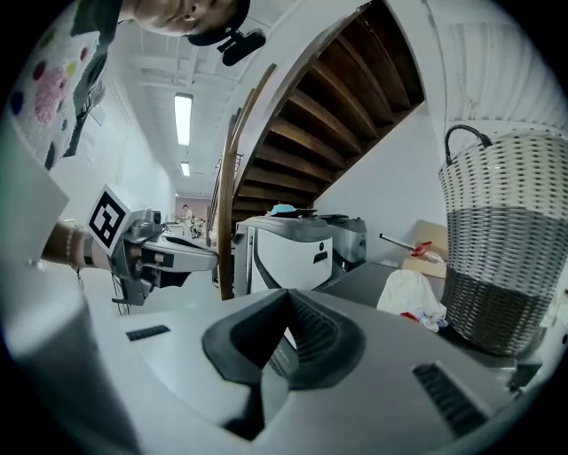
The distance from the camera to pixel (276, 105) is 77.7 cm.
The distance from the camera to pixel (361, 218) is 161.4 cm.
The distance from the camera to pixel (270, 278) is 69.6 cm.
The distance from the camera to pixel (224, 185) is 142.0 cm.
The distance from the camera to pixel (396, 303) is 27.6 cm.
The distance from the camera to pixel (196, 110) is 140.5 cm.
